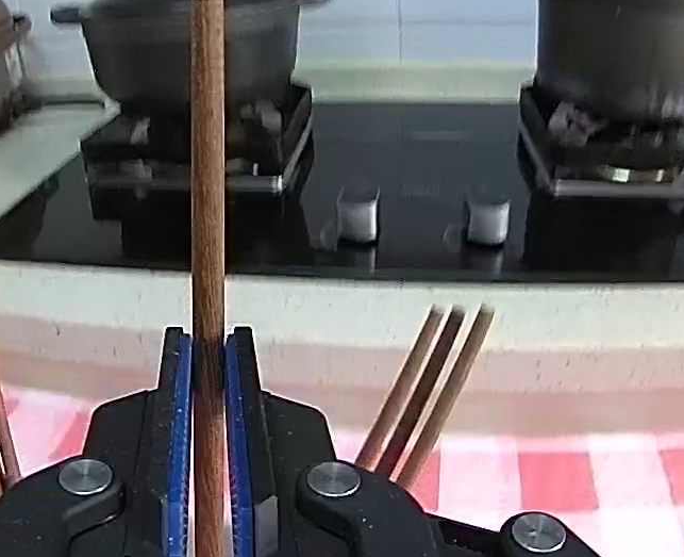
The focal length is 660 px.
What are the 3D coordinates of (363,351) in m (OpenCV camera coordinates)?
(0.014, 0.047, 0.424)

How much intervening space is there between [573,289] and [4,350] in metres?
0.45

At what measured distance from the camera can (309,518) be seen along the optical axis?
0.08 m

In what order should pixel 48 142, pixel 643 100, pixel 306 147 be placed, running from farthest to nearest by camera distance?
pixel 48 142, pixel 306 147, pixel 643 100

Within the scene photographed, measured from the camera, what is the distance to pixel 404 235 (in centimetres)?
54.0

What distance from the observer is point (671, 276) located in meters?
0.47

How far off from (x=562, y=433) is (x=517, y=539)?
42.3cm

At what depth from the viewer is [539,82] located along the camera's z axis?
0.65m

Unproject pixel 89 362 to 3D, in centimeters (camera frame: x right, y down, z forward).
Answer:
(-18.2, 6.5, 45.5)

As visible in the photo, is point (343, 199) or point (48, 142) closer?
point (343, 199)

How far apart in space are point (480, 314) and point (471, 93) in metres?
0.74

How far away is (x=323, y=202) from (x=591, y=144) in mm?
260

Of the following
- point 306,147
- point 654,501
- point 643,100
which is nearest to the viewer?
point 654,501

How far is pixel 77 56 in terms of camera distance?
944 millimetres

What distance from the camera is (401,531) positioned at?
0.08 metres

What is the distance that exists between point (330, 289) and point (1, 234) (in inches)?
12.23

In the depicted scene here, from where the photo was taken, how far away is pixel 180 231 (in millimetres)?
552

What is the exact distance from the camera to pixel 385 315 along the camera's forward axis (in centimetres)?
44.9

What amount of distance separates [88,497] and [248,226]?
1.602ft

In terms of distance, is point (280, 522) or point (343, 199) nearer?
point (280, 522)

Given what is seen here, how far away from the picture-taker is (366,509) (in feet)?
0.27

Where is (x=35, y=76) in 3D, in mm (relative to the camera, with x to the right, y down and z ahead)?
(-501, -331, 962)
